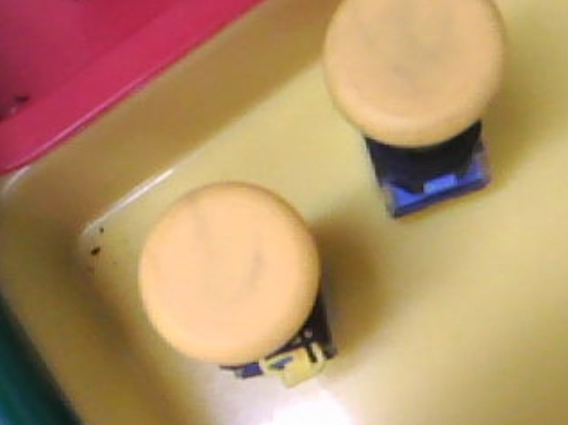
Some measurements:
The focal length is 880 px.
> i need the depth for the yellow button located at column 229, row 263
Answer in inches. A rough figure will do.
7 in
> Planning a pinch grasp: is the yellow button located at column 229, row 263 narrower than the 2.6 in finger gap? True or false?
true
